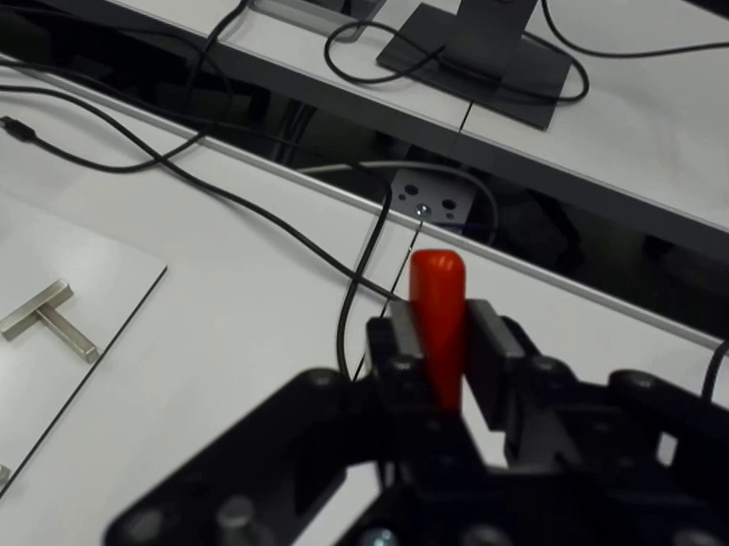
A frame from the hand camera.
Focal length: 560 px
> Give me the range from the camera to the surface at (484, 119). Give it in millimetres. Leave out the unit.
684
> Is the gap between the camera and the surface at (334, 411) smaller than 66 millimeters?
nope
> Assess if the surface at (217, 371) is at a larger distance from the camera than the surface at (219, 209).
nope
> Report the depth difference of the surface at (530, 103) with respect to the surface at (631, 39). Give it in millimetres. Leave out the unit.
-155
